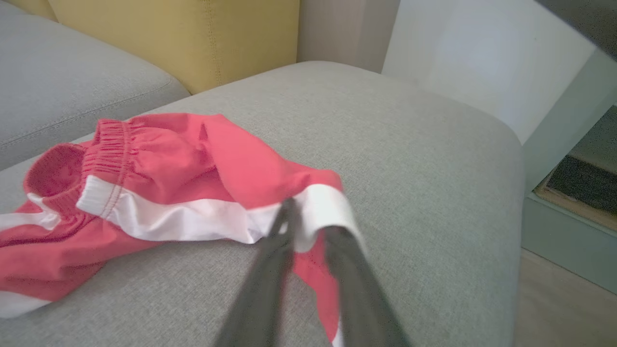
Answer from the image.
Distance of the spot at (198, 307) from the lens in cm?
15.0 cm

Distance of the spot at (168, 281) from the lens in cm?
15.8 cm

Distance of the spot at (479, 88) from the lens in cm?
70.9 cm

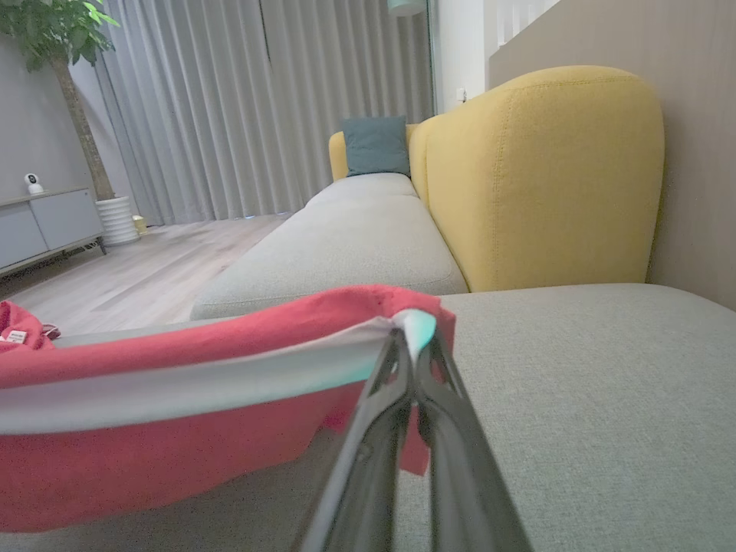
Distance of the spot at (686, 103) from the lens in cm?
55.3 cm

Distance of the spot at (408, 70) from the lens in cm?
354.9 cm

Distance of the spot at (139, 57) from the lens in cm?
363.2 cm

